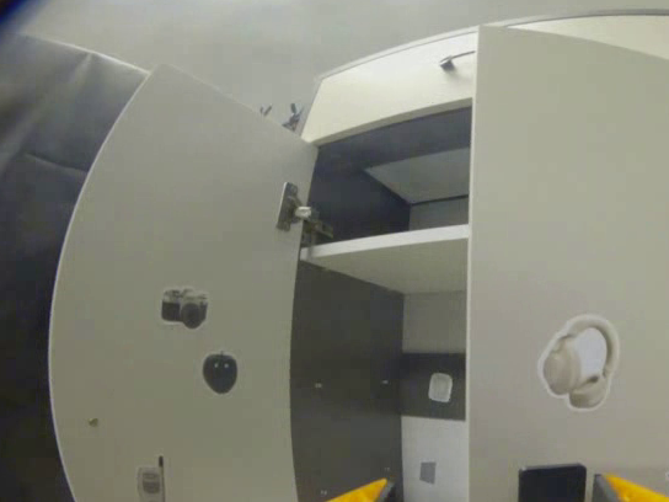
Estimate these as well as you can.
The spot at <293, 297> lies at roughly 17 in from the camera.
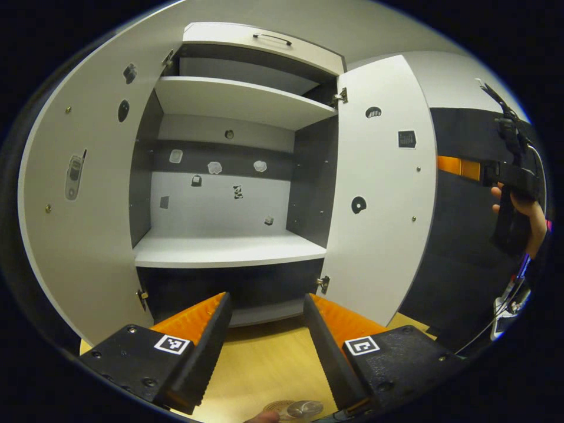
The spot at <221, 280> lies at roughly 21 in from the camera.
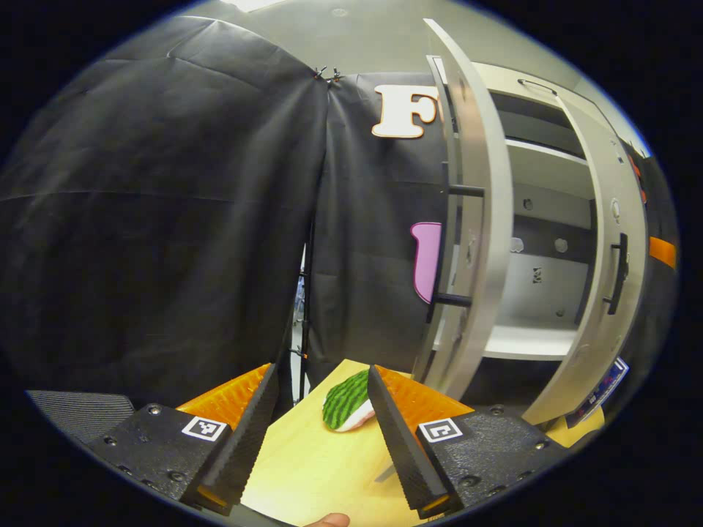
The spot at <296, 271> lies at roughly 28 in from the camera.
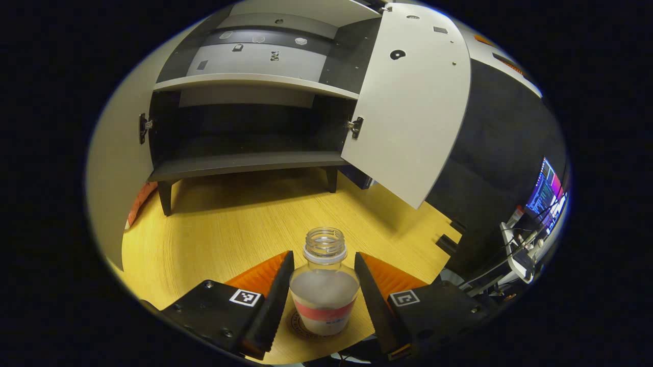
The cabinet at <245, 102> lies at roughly 15 in from the camera.
